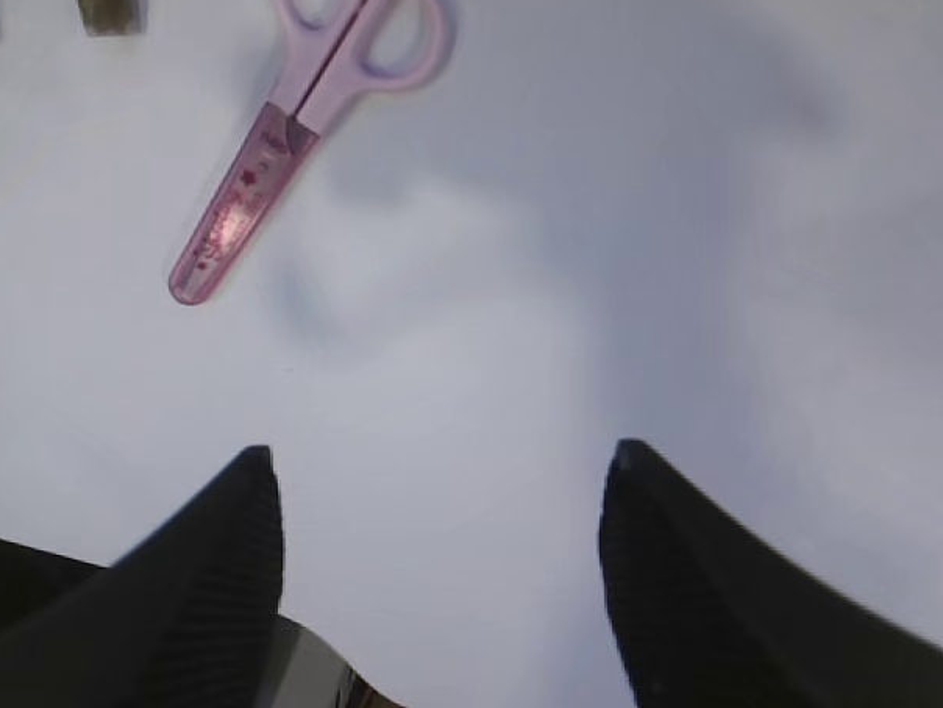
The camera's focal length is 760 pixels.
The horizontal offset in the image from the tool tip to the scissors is 3.0 centimeters to the left.
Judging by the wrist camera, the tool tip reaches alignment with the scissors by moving up.
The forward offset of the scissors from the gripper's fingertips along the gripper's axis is 13.7 centimeters.
